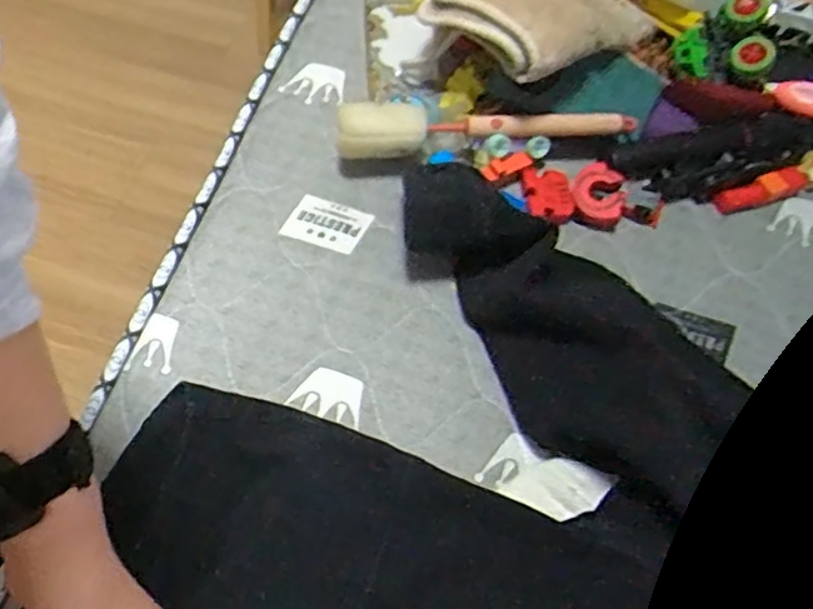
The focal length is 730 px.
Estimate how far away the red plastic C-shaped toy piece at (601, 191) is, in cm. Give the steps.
Edges: (598, 161), (598, 227)
Physical span ≈ 5.8 cm
Span in the image = 227 - 161 = 66 px
Depth = focal length * physical span / span in the image = 730 * 5.8 / 66 = 64.2 cm
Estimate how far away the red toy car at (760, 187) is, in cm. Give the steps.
Edges: (714, 206), (807, 175)
Physical span ≈ 8.9 cm
Span in the image = sqrt((807 - 714)^2 + (206 - 175)^2) = 98 px
Depth = focal length * physical span / span in the image = 730 * 8.9 / 98 = 66.3 cm
